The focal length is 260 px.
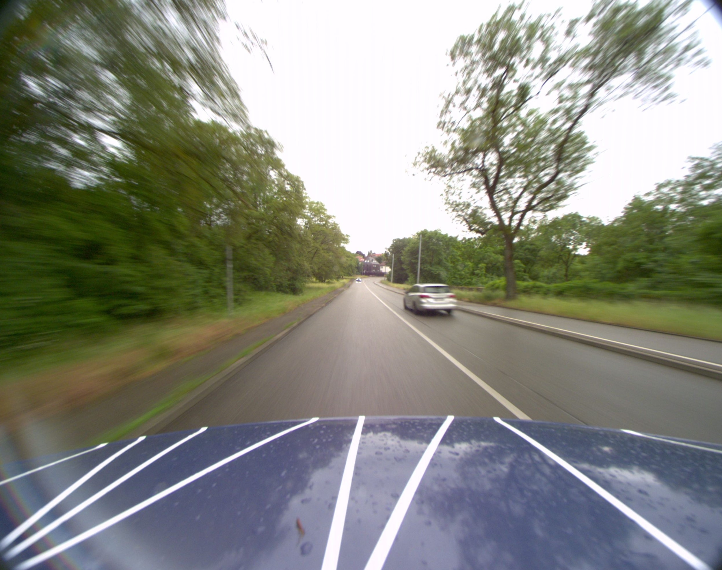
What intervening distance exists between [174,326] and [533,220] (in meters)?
21.8

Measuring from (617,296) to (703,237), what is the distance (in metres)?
5.23

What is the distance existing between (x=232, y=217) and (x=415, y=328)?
6.68m

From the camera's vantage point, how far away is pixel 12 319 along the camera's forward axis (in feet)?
14.2

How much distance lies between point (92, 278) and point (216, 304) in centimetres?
432

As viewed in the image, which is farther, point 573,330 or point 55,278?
point 573,330

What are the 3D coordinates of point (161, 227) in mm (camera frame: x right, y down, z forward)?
(-6795, -1940, 8988)

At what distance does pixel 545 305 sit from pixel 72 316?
16842 mm

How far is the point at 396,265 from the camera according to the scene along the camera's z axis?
79292mm

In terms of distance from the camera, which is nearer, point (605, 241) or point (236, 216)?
point (236, 216)

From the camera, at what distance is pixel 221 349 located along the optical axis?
613 centimetres

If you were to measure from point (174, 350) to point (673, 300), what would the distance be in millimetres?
17707

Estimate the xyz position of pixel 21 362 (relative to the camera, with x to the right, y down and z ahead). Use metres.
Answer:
(-5.58, 1.28, 4.36)

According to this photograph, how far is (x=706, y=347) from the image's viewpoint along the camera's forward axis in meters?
6.12

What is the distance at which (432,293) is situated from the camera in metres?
10.5

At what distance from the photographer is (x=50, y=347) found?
487 cm

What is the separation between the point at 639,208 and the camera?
90.5ft

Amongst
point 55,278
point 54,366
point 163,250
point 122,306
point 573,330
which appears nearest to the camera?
point 54,366

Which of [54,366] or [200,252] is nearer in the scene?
[54,366]

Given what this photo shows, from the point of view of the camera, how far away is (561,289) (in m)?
16.3

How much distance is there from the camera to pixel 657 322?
7579mm

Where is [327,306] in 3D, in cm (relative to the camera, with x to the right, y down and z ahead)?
(-222, 139, 1737)

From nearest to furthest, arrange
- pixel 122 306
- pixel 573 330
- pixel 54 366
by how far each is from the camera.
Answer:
pixel 54 366 → pixel 122 306 → pixel 573 330
